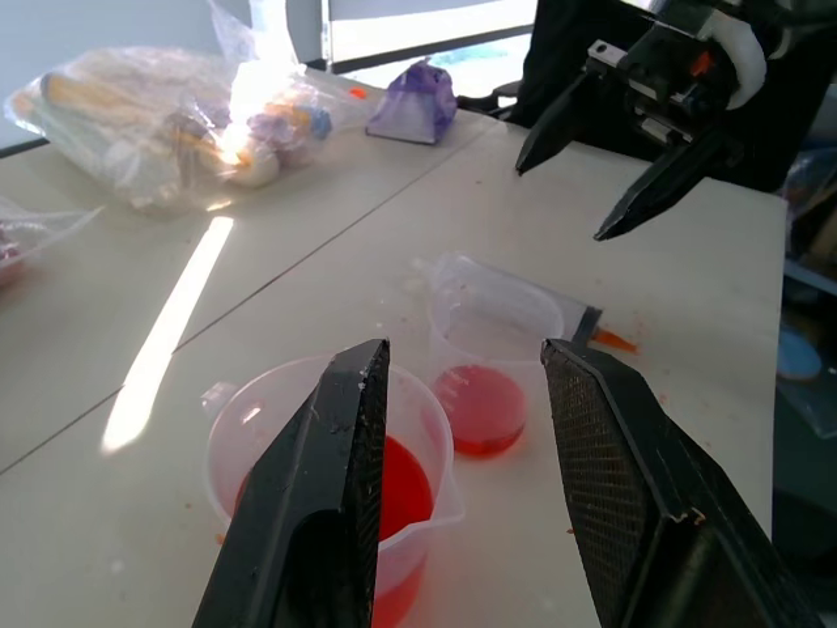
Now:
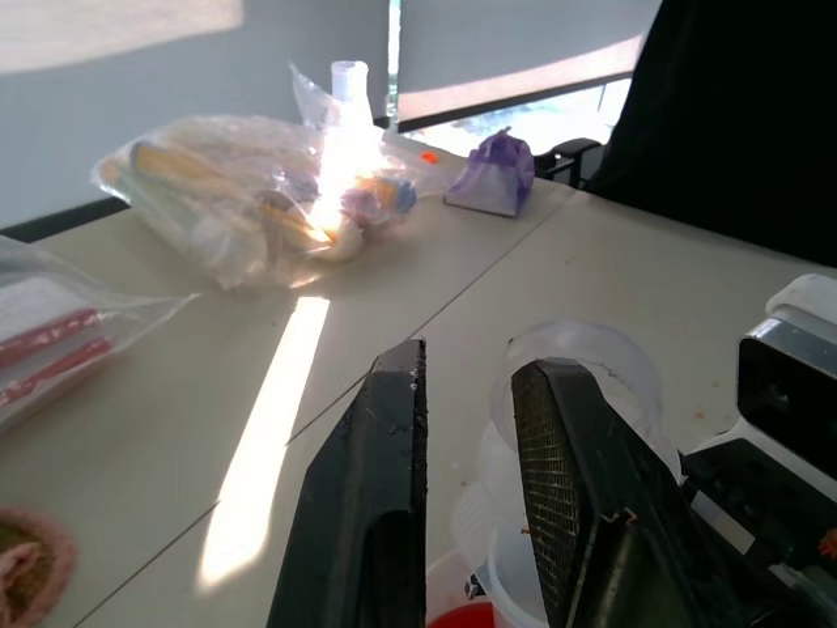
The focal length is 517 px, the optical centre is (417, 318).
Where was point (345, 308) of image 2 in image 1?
[258, 227]
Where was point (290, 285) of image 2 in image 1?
[207, 208]
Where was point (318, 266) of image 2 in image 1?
[234, 190]
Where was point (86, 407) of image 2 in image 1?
[0, 315]
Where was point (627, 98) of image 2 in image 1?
[535, 25]
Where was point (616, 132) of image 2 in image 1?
[528, 61]
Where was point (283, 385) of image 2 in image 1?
[192, 291]
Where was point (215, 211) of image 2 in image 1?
[125, 136]
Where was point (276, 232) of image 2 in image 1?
[188, 156]
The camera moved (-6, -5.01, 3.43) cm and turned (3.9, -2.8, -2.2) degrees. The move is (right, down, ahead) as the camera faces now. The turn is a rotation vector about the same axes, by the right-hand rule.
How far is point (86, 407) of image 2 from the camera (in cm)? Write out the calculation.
In image 1: (0, 315)
Lens distortion: small
Corrected for the turn = (0, 315) rotated by (-3.9, 2.8, 2.2) degrees = (40, 335)
Shift in y = 335 − 407 = -72 px
Pixels from centre = 335 − 318 = 17 px
Depth = (focal length × move down − pixels from centre × move ahead) / shift = (517 × (-5.01) − 17 × 3.43) / (-72) = (-2590.17 − 58.31) / (-72) = -2648.48 / (-72) = 36.8 cm
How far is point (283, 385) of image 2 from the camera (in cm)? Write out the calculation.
In image 1: (192, 291)
Lens distortion: small
Corrected for the turn = (192, 291) rotated by (-3.9, 2.8, 2.2) degrees = (222, 318)
Shift in y = 318 − 385 = -67 px
Pixels from centre = 318 − 318 = 0 px
Depth = (focal length × move down − pixels from centre × move ahead) / shift = (517 × (-5.01) − 0 × 3.43) / (-67) = (-2590.17 − 0) / (-67) = -2590.17 / (-67) = 38.7 cm
